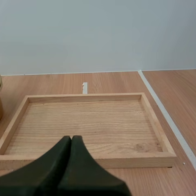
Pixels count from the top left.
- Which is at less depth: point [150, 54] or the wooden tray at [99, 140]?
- the wooden tray at [99, 140]
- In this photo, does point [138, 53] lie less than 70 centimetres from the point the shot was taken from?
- yes
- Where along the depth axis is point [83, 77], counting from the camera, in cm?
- about 45.2 centimetres
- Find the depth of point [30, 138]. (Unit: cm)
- about 25.9 centimetres
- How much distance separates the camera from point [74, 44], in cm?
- about 42.3 centimetres
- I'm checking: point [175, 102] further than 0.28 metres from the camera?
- yes
